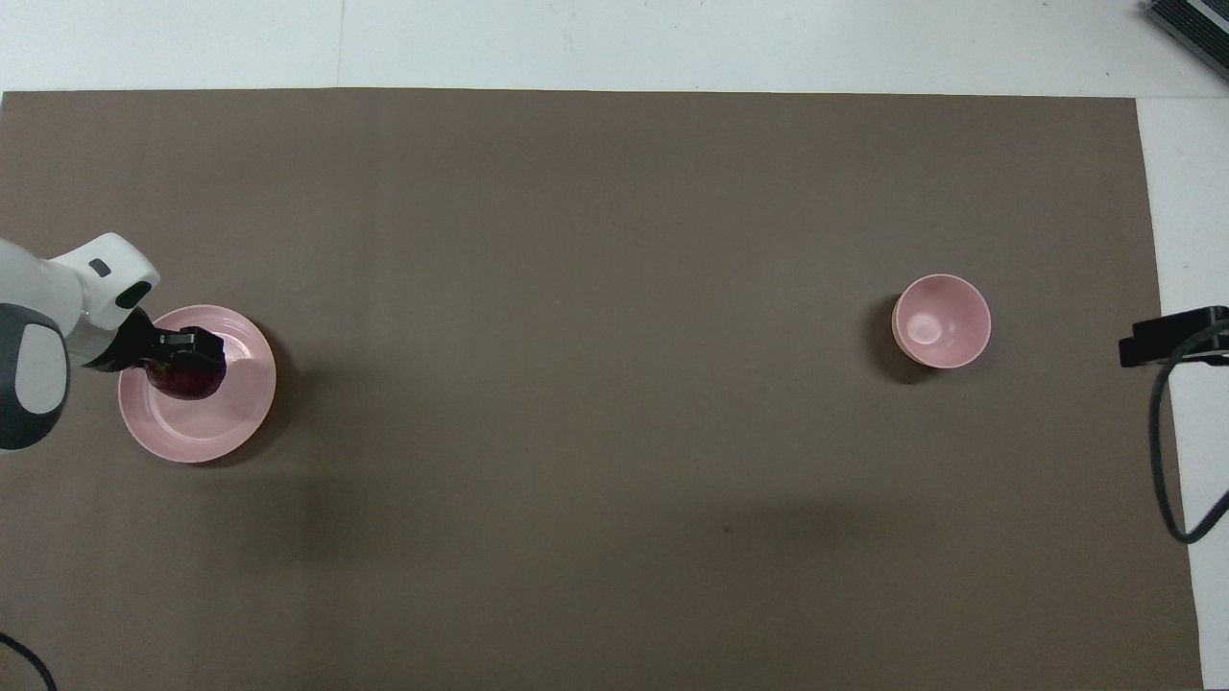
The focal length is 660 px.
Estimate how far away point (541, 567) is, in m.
0.843
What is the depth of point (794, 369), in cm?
88.1
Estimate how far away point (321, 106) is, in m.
0.926
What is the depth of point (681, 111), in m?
0.931
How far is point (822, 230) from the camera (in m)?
0.903
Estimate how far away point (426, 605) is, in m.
0.827
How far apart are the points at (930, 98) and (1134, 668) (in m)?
0.793
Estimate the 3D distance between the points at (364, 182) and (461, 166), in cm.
13.3
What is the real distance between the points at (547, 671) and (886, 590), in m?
0.442
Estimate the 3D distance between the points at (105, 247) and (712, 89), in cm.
74.5
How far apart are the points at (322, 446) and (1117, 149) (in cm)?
116.5
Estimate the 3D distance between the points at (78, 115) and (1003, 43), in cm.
132.7
